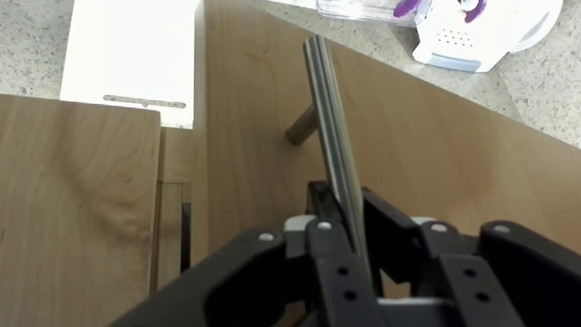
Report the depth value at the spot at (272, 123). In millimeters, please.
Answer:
212 mm
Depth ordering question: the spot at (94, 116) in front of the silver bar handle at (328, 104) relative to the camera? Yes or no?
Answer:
No
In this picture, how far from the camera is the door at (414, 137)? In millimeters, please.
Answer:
264 mm
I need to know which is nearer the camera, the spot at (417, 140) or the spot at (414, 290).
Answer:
The spot at (414, 290)
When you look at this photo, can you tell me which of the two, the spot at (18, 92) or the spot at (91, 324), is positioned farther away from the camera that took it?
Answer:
The spot at (18, 92)
